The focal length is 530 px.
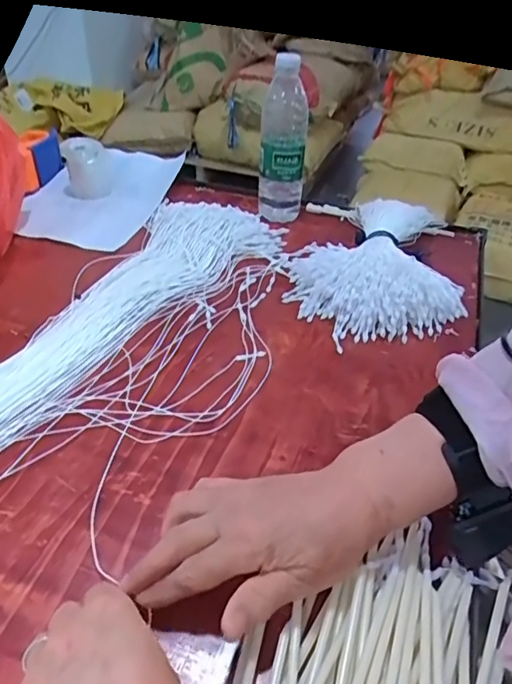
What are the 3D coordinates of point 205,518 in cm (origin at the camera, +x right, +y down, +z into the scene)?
(-3.2, 11.2, 33.8)

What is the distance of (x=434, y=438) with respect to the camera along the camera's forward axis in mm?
338

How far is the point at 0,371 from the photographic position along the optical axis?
1.633 feet

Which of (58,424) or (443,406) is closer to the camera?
(443,406)

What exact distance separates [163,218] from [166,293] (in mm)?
175

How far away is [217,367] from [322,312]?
150 mm

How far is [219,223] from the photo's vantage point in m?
0.732

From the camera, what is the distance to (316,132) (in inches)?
102.31

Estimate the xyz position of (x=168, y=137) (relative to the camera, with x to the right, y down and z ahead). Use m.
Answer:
(-0.444, -1.037, 2.707)

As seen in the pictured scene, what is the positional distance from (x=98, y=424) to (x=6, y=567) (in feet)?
0.444

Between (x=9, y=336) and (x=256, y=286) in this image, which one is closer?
(x=9, y=336)

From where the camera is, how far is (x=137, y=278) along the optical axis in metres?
0.625

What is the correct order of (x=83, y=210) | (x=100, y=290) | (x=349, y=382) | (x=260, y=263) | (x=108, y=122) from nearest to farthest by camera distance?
1. (x=349, y=382)
2. (x=100, y=290)
3. (x=260, y=263)
4. (x=83, y=210)
5. (x=108, y=122)

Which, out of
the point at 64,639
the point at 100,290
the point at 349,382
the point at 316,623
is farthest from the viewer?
the point at 100,290

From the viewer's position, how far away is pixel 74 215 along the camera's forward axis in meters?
0.824

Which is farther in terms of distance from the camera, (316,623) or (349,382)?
(349,382)

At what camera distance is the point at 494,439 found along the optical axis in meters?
0.317

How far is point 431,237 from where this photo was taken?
769 millimetres

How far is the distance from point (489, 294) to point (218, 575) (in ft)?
5.792

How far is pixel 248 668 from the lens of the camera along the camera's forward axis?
30.8 cm

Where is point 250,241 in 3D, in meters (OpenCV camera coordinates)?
(-0.007, -0.136, 0.724)

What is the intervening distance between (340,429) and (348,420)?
0.049ft

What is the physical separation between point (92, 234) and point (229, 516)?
566 mm
